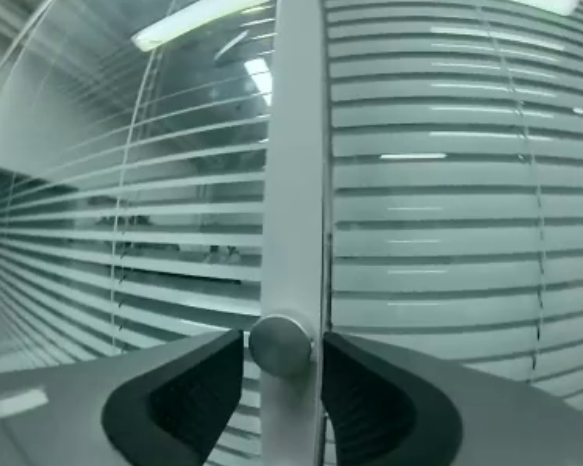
(1) I'm wondering how far the post located at x=296, y=146 is from the round metal knob located at x=280, y=346.
(a) 109 millimetres
(b) 46 millimetres
(c) 169 millimetres
(d) 71 millimetres
Solution: (a) 109 millimetres
(2) I'm wondering how far the spot at x=493, y=175 is from the spot at x=318, y=240.
(a) 30 millimetres
(b) 61 millimetres
(c) 127 millimetres
(d) 14 millimetres
Solution: (c) 127 millimetres
(3) I'm wondering how far the spot at x=244, y=305 is from the spot at x=318, y=138.
(a) 220 millimetres
(b) 119 millimetres
Solution: (b) 119 millimetres
(4) I'm wondering how far the spot at x=77, y=257 is from the spot at x=271, y=258.
(a) 403 millimetres
(b) 154 millimetres
(c) 95 millimetres
(d) 249 millimetres
Solution: (d) 249 millimetres
